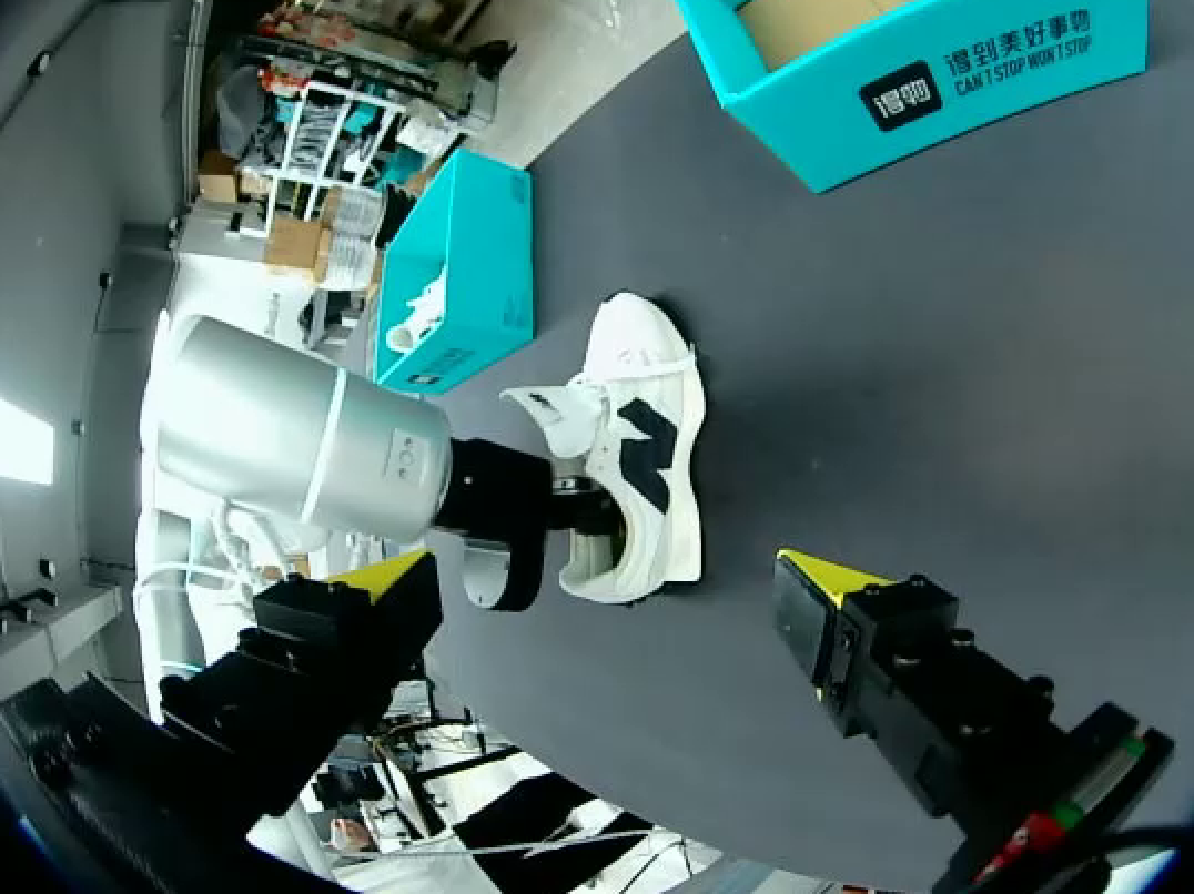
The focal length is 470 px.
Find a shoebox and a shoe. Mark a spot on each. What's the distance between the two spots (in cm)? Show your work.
Shoebox: pixel (467, 231), depth ≈ 60.3 cm
Shoe: pixel (633, 407), depth ≈ 40.2 cm
Offset in the image plane ≈ 32.0 cm
Depth offset = 60.3 − 40.2 = 20.1 cm
Distance = √(offset in the image plane² + depth offset²) = √(32.0² + 20.1²) = 37.8 cm
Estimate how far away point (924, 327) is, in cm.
27.6
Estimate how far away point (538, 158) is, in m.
0.70
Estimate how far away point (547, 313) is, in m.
0.63
